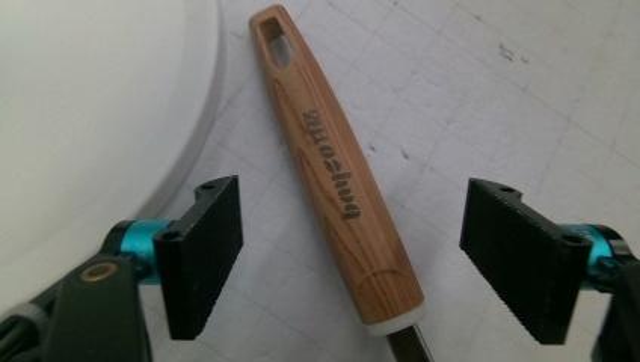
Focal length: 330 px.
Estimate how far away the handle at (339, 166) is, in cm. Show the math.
Real size ≈ 2.2 cm
Opposite edges: (304, 181), (364, 156)
Size in the image = √((364 − 304)² + (181 − 156)²) = 65 px
Depth = focal length × real size ÷ size in the image = 330 × 2.2 ÷ 65 = 11.2 cm
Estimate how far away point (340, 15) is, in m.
0.142
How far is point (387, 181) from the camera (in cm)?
12.9
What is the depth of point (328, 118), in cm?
11.0
